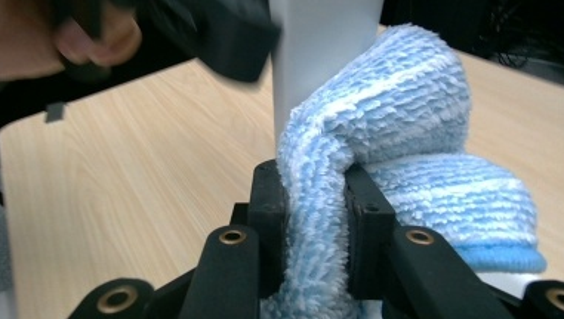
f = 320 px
How far does the spot at pixel (166, 204) sit from the post at (320, 47)? Roughly is fine.
Answer: approx. 0.25m
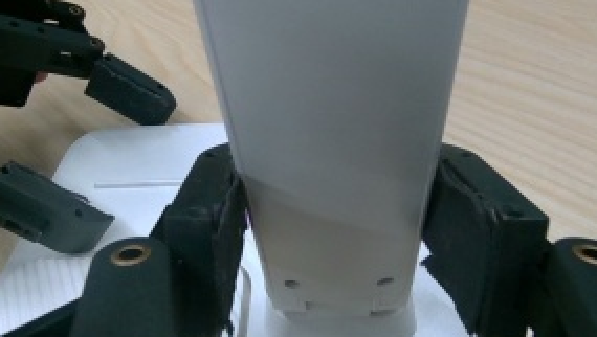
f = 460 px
How far does the spot at pixel (512, 172) sit from the post at (332, 84)? Roughly is fine.
Answer: approx. 0.16m
